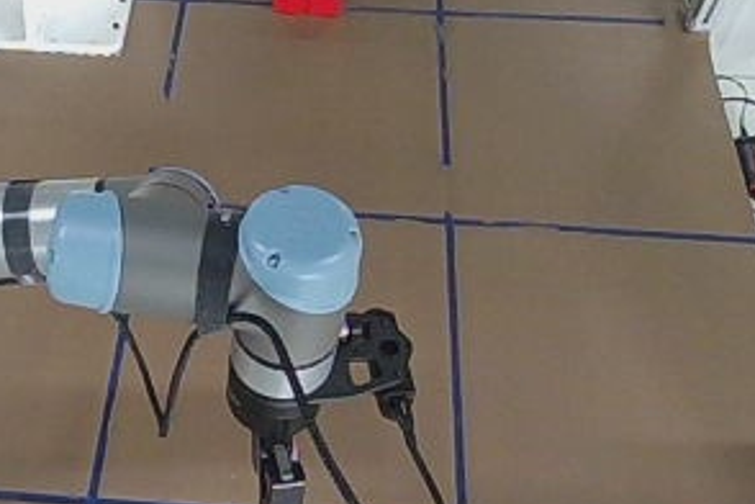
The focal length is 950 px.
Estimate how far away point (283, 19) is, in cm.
145.4
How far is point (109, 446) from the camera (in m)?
1.059
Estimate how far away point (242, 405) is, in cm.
69.6
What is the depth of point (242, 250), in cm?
58.0
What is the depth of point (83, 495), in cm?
102.8
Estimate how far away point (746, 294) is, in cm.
117.5
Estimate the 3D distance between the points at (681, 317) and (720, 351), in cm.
5.8
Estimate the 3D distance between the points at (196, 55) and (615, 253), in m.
0.653
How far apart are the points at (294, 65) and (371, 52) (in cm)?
11.7
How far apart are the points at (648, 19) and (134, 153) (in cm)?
81.3
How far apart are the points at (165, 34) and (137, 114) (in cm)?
16.5
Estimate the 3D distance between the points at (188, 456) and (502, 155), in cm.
59.6
